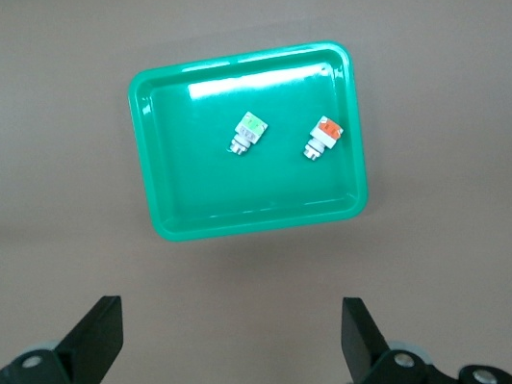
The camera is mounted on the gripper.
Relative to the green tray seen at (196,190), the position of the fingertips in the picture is lower.
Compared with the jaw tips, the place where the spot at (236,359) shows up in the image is lower.
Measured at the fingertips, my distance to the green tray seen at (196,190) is 44.7 centimetres.
